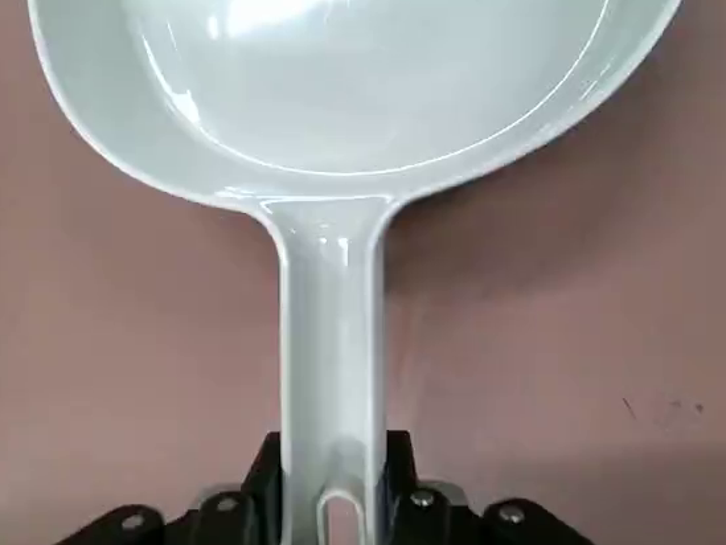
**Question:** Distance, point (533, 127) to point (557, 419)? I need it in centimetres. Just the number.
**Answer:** 13.1

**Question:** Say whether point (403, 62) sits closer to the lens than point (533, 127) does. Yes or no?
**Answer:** no

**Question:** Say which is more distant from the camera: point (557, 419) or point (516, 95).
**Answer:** point (557, 419)

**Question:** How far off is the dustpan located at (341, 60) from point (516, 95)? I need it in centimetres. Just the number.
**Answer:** 6.9

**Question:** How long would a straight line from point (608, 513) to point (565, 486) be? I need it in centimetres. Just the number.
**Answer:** 2.4

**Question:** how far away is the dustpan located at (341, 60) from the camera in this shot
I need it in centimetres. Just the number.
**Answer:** 20.2

